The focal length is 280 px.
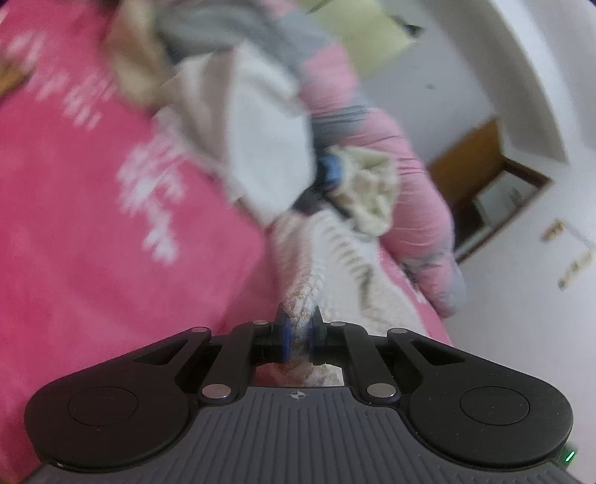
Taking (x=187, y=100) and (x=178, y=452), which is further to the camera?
(x=187, y=100)

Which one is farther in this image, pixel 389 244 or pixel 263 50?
pixel 389 244

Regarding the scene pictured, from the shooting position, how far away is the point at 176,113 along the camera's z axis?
298mm

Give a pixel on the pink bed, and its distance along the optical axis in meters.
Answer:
(75, 223), 0.126 meters

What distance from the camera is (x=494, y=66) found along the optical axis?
6.282ft

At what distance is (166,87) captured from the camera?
0.956 feet

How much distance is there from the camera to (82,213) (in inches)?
5.32

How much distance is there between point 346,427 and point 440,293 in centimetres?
123.5

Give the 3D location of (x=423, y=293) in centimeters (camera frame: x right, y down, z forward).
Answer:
(53.5, 20.6, 111.8)

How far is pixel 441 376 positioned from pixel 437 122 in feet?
9.39

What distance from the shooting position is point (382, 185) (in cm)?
67.1

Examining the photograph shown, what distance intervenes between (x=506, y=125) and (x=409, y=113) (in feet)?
3.95

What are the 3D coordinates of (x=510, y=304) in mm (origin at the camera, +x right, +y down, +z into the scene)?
(1448, 407, 1493)

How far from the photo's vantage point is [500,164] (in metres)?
2.38

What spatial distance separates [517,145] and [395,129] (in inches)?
109.88

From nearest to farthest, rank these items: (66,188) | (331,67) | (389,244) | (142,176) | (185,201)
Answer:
(66,188) → (142,176) → (185,201) → (331,67) → (389,244)

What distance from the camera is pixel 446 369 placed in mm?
65

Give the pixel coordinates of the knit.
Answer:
[335, 268]

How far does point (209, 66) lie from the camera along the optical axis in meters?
0.29
